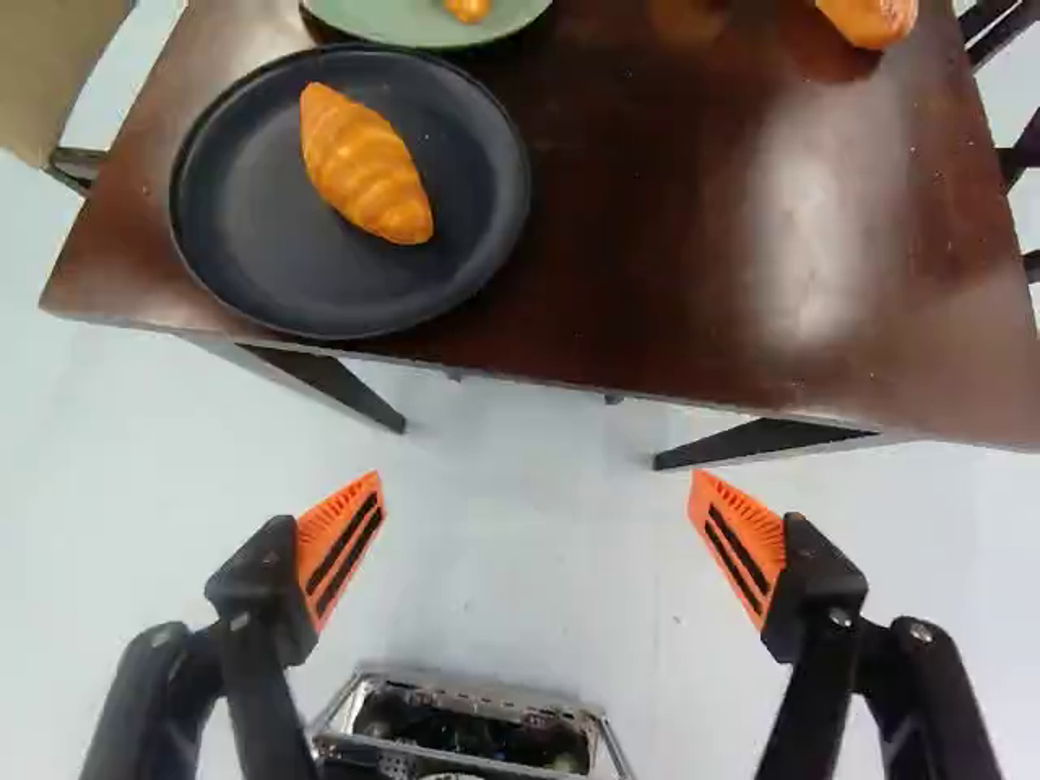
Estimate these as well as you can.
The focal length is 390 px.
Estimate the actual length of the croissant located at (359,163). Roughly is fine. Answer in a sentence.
The estimated length of the croissant located at (359,163) is 124 mm.
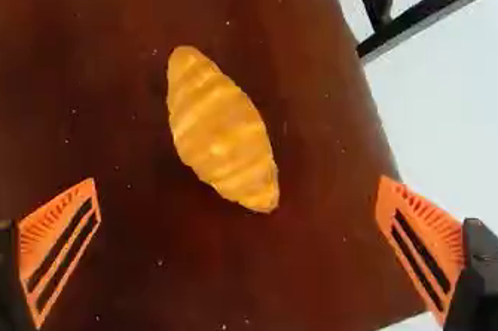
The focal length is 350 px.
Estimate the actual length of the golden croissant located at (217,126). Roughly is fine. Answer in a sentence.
The estimated length of the golden croissant located at (217,126) is 119 mm.
